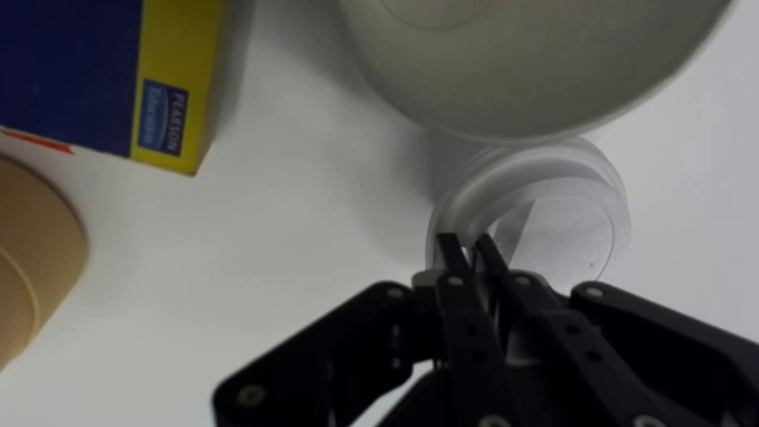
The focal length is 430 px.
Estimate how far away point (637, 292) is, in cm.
28.8
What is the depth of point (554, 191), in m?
0.159
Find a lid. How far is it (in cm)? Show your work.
Location: (538, 196)
Endpoints: (448, 192), (630, 225)
Size in pixels = √((630 - 448)² + (225 - 192)²) = 185 px
Real size ≈ 7.4 cm
Distance = focal length × real size / size in pixels = 430 × 7.4 / 185 = 17.2 cm
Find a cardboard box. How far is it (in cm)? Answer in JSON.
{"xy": [107, 63], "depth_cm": 14.6}
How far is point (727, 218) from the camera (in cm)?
26.4
